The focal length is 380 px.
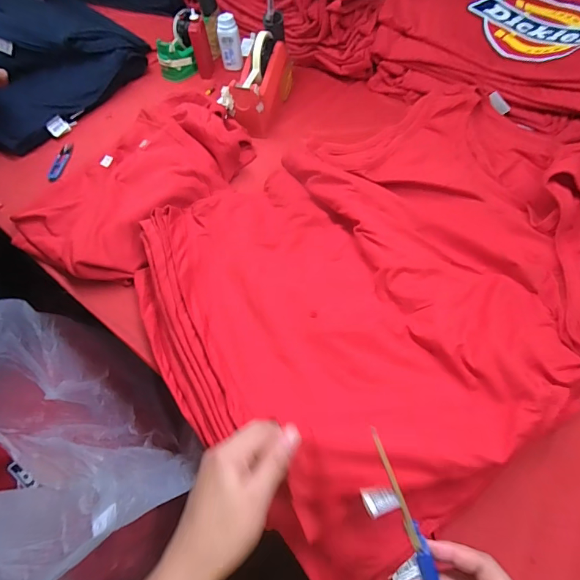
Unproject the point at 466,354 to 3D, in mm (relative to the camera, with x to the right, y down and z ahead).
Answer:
(205, 75, 440)

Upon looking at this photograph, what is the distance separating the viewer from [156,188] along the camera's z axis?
59.8 centimetres

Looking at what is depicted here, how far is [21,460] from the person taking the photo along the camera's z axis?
58.9 cm

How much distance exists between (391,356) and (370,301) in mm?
79

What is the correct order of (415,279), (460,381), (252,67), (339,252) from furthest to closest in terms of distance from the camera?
(252,67) > (339,252) > (415,279) > (460,381)

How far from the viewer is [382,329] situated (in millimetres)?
479

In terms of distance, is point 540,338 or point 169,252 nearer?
point 540,338

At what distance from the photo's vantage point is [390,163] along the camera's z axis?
23.93 inches

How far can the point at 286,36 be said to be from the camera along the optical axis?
0.817 m

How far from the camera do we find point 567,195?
1.638 ft

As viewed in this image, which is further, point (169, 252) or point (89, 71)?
point (89, 71)

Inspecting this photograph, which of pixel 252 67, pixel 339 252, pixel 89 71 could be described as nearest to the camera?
pixel 339 252

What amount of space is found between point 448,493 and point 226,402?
0.253 meters

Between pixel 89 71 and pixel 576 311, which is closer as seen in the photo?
pixel 576 311

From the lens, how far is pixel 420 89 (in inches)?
28.68

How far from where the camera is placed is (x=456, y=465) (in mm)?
355

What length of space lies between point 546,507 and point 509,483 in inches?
1.55

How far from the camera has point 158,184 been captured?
60.3 centimetres

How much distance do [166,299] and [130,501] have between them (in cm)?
23.1

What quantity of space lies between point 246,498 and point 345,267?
0.334m

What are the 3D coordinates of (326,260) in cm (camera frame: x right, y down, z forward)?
(5.1, -4.1, 53.6)

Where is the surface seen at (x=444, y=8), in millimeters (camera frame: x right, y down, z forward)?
(275, -501, 675)

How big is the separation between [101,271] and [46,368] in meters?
0.231
